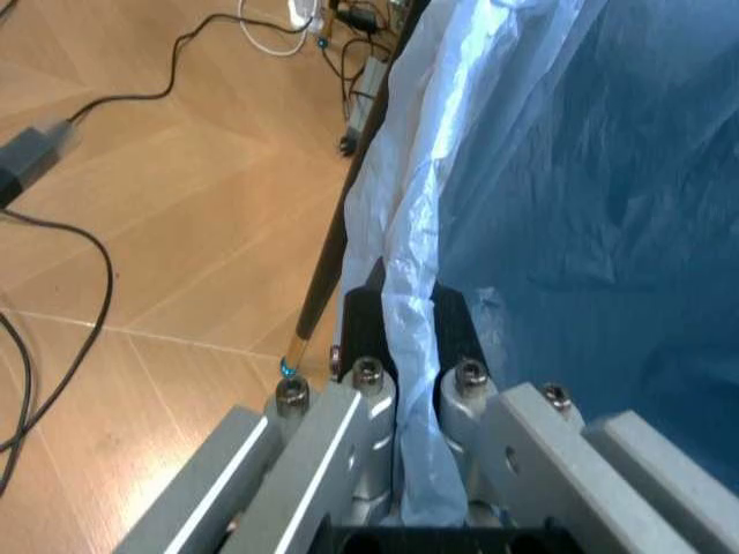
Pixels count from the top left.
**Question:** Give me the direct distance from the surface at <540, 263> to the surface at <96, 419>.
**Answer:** Best guess: 61.9 cm.

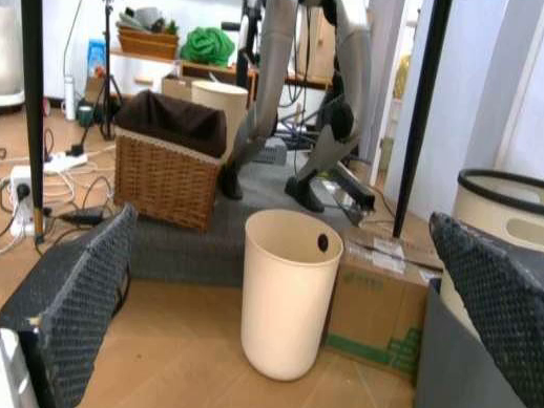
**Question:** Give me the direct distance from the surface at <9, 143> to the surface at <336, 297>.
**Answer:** Best guess: 180.5 cm.

